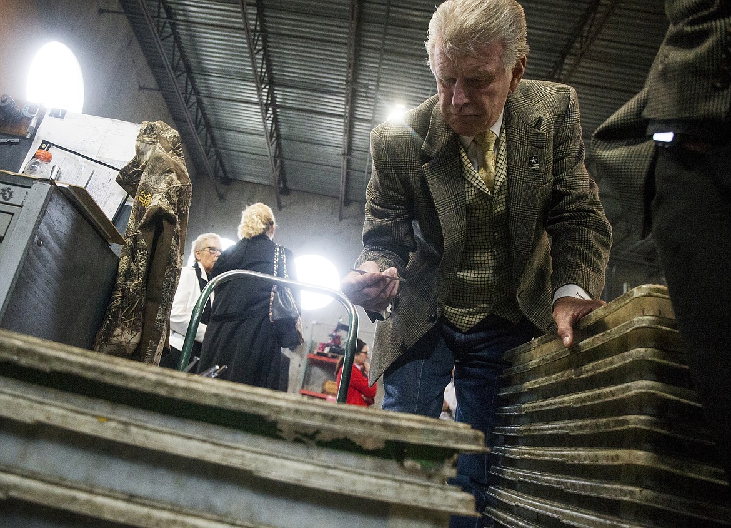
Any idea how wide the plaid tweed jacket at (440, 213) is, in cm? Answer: 62.0 cm
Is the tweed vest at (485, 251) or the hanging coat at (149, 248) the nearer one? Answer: The tweed vest
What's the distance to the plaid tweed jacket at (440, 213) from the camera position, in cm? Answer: 179.3 cm
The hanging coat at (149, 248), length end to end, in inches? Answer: 33.8 in
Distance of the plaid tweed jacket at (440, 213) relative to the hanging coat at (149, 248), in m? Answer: 1.284 m
